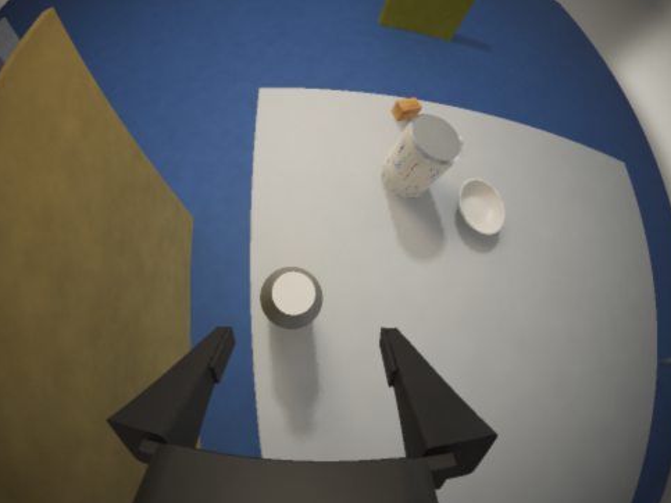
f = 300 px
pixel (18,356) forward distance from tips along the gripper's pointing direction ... 1 cm.
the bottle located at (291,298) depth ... 20 cm.
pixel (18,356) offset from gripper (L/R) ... Left: 35 cm.
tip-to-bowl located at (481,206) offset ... Right: 26 cm; up: 1 cm; forward: 30 cm.
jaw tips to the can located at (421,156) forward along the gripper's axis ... 20 cm.
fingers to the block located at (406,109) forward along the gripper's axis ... 35 cm.
